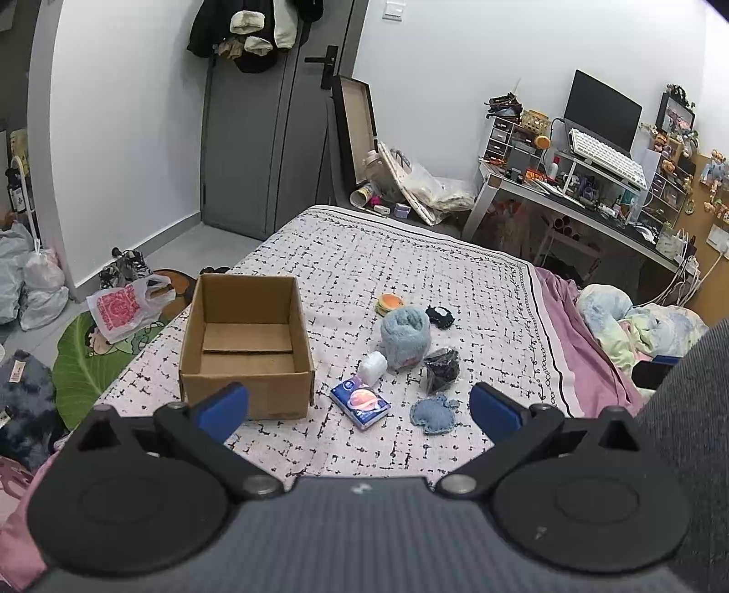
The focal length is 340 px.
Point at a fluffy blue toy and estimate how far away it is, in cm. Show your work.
Position in the image: (406, 326)
Edges: (404, 306), (406, 366)
Size in the image = √((406 - 404)² + (366 - 306)²) = 60 px
True size ≈ 9.5 cm
Depth = focal length · true size / size in the image = 340 · 9.5 / 60 = 53.8 cm
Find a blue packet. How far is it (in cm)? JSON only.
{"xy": [353, 396], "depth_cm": 45.8}
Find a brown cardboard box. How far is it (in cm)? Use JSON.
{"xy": [246, 332], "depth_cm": 53.6}
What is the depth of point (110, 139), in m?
0.982
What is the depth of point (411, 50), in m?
1.110
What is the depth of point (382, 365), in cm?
49.8
